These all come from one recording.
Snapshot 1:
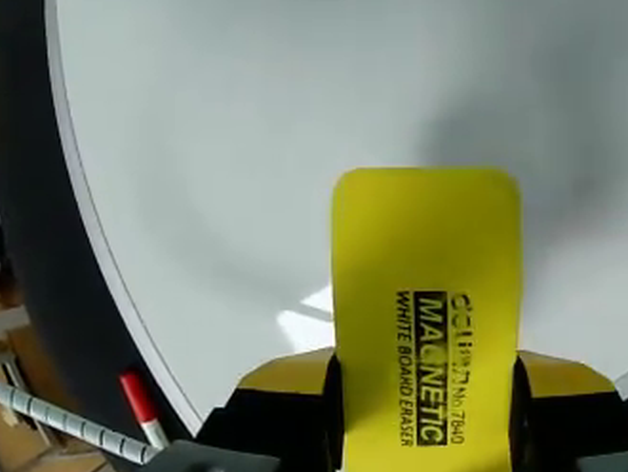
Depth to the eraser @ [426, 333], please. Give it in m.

Close to 0.089 meters.

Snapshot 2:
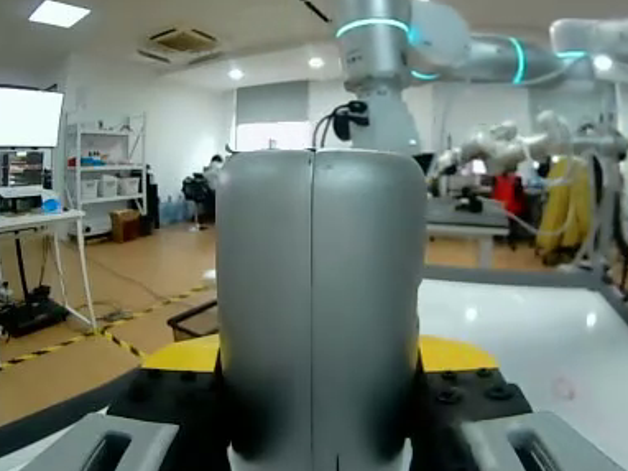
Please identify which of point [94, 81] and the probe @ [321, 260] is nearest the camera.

The probe @ [321, 260] sits closer.

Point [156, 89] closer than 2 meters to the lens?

no

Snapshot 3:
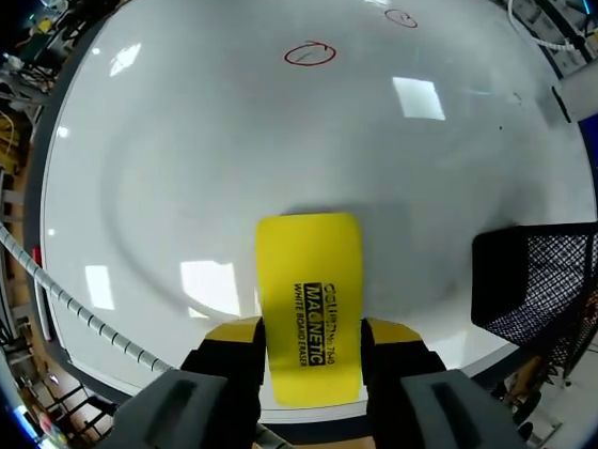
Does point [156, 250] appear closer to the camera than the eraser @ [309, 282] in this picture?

no

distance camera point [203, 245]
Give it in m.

Depth: 0.130 meters.

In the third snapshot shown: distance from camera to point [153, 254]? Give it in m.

About 0.131 meters from the camera.

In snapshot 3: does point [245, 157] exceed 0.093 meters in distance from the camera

yes

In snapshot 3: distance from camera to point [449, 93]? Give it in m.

The depth is 0.131 meters.

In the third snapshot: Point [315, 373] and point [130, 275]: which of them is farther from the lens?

That would be point [130, 275].

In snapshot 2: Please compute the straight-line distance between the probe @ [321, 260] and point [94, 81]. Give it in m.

Roughly 5.299 meters in a straight line.

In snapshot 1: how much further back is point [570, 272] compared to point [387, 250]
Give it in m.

It's 0.079 meters farther away.

